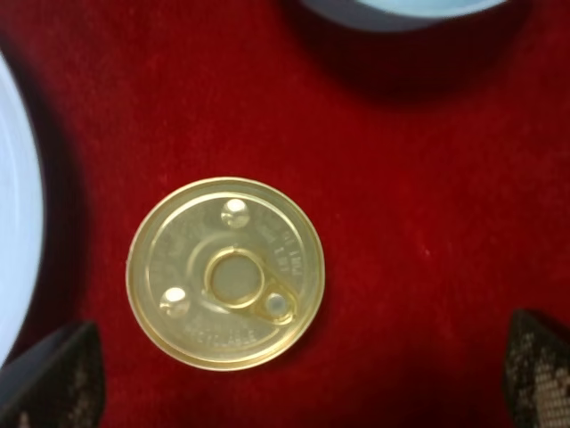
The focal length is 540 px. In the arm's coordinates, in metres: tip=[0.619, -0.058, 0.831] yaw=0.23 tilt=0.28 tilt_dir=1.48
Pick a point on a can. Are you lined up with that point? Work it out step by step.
Can: pixel (226, 260)
Spot straight below the gripper: (269, 278)
Gap right in the image ≈ -0.014 m
Gap up in the image ≈ 0.006 m
Image right, in the arm's axes = (cos(yaw), sin(yaw)) = (cos(0.23), sin(0.23)) = (0.974, 0.228)
Image up, in the arm's axes = (-sin(yaw), cos(yaw)) = (-0.228, 0.974)
Move = gap right × image right + gap up × image up = -0.014 × (0.974, 0.228) + 0.006 × (-0.228, 0.974) = (-0.015, 0.003) m
Target = tip + move = (0.619, -0.058) + (-0.015, 0.003) = (0.604, -0.055) m
Length of the move = √((-0.015)² + 0.003²) = 0.015 m
Lined up (within 0.02 m)? 0.015 < 0.02, so yes
